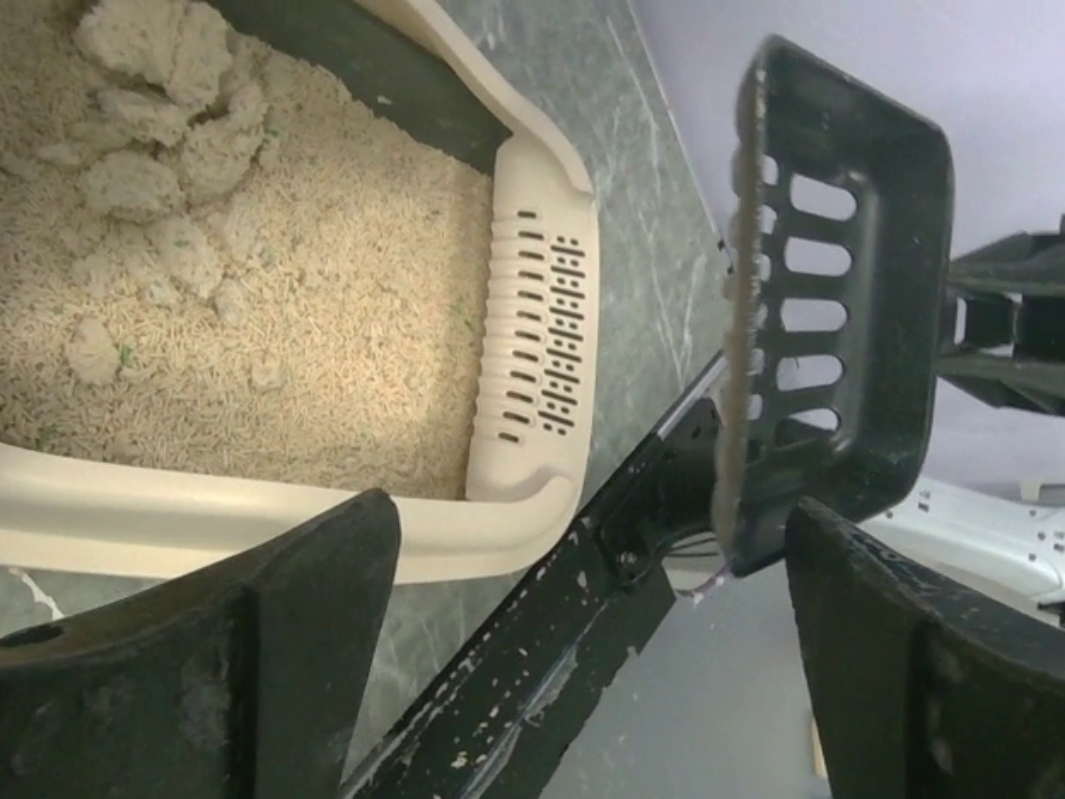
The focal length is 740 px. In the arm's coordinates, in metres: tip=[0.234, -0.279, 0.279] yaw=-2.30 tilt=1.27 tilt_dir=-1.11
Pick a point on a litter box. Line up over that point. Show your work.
Litter box: at (5, 504)
Spot straight below the gripper: (228, 522)
Gap right in the picture ≈ -0.059 m
Gap up in the picture ≈ 0.003 m
Picture right, in the arm's axes = (cos(yaw), sin(yaw)) = (cos(-2.30), sin(-2.30)) = (-0.666, -0.746)
Picture up, in the arm's axes = (-sin(yaw), cos(yaw)) = (0.746, -0.666)
Move = gap right × picture right + gap up × picture up = -0.059 × (-0.666, -0.746) + 0.003 × (0.746, -0.666) = (0.042, 0.042) m
Target = tip + move = (0.234, -0.279) + (0.042, 0.042) = (0.276, -0.237) m
Distance to move = √(0.042² + 0.042²) = 0.059 m
Already lined up (within 0.02 m)? 0.059 ≥ 0.02, so no
